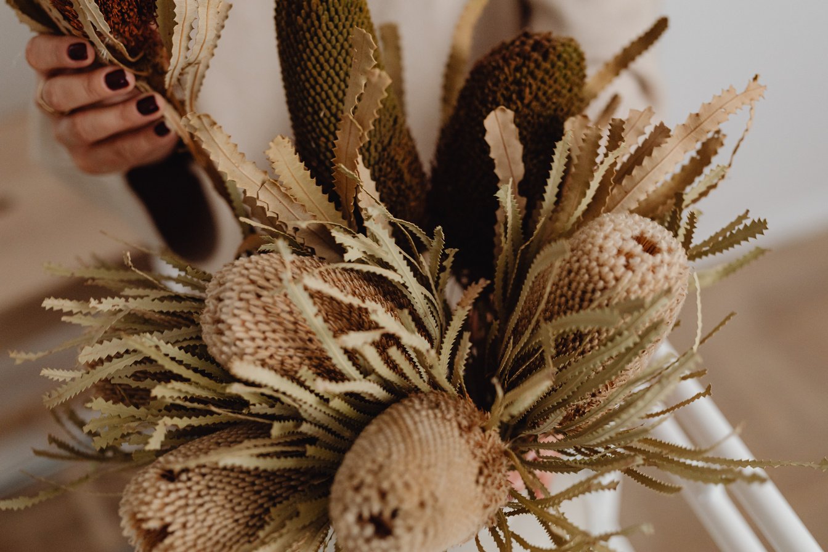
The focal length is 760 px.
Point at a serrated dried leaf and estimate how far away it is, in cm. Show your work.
Location: (680, 145)
Endpoints: (607, 209), (756, 80)
Size in the image = √((756 − 607)² + (209 − 80)²) = 197 px
Physical size ≈ 9.5 cm
Depth = focal length × physical size / size in the image = 760 × 9.5 / 197 = 36.6 cm
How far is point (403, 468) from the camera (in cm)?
29.0
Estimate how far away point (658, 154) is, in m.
0.366
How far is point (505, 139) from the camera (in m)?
0.378
